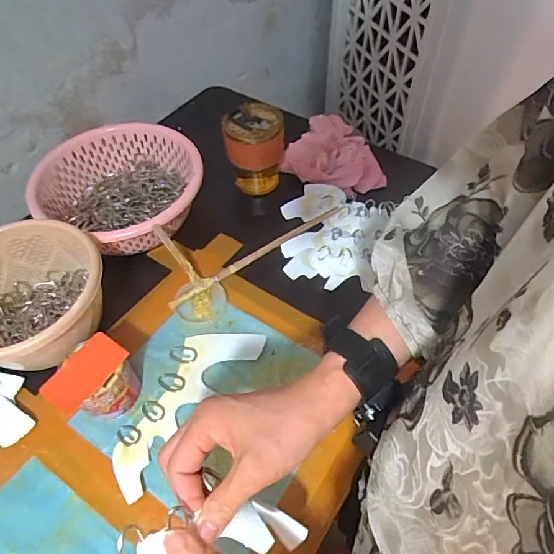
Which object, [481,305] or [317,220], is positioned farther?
[317,220]

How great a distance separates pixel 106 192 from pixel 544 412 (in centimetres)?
61.0

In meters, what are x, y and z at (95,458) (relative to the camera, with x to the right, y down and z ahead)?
(-0.189, 0.189, 0.456)

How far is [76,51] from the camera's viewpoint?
591mm

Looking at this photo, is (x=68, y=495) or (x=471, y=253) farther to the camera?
(x=68, y=495)

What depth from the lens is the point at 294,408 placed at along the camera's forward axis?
29.3 cm

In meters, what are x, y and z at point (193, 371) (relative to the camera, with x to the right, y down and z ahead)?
(-0.097, 0.110, 0.505)

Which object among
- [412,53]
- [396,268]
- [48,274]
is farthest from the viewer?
[412,53]

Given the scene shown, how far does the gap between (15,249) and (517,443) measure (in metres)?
0.547

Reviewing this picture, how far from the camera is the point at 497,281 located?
9.75 inches

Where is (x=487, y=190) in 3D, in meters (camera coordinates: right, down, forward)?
(0.157, -0.065, 0.326)

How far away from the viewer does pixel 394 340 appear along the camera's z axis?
0.315 meters

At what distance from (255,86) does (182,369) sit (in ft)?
2.322

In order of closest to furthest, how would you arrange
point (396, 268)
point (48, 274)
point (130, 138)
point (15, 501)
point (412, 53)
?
point (396, 268)
point (15, 501)
point (48, 274)
point (130, 138)
point (412, 53)

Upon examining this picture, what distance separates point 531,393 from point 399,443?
115 millimetres

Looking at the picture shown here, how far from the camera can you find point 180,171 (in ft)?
2.121

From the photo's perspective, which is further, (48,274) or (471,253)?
(48,274)

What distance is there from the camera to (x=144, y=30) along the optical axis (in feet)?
2.106

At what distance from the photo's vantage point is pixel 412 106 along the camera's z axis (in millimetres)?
810

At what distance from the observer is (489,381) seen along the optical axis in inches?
7.83

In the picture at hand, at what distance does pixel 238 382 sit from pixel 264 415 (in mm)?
212

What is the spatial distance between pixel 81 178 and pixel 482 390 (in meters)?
0.616

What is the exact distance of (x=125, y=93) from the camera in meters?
0.684
